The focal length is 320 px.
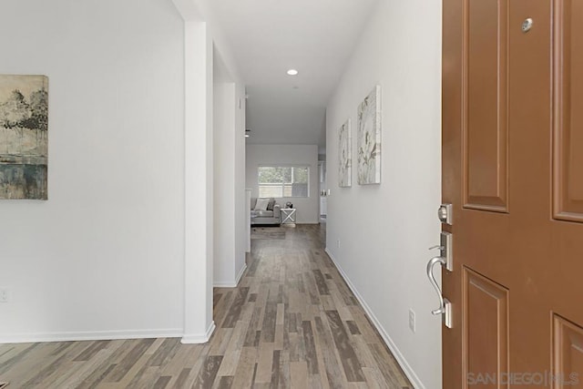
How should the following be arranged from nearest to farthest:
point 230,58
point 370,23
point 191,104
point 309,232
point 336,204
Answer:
point 191,104, point 370,23, point 230,58, point 336,204, point 309,232

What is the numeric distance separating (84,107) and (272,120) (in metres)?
5.32

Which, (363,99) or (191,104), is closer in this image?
(191,104)

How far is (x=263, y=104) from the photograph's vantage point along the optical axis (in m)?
6.08

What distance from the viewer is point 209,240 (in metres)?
2.51

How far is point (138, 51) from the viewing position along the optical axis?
246 cm

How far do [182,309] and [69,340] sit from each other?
88cm

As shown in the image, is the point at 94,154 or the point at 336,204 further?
the point at 336,204

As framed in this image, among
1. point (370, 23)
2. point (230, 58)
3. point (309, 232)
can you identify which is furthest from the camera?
point (309, 232)

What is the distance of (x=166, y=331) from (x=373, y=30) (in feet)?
9.93

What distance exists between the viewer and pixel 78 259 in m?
2.45

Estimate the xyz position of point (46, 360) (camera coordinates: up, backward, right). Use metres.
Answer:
(-1.12, -2.14, -1.66)

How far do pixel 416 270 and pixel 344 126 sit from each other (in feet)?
8.28

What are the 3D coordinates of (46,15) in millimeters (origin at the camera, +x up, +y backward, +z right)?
(1369, -2424, -1882)

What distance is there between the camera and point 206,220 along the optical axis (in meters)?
2.41

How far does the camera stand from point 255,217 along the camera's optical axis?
31.3 feet

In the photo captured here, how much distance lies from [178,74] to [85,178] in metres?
1.08

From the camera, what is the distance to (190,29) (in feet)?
7.79

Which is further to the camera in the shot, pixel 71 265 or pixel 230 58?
pixel 230 58

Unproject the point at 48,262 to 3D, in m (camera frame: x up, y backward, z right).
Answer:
(-0.53, -2.43, -1.87)

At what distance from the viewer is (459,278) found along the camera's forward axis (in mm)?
900

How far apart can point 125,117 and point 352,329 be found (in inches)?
97.2

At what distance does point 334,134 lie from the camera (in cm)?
496
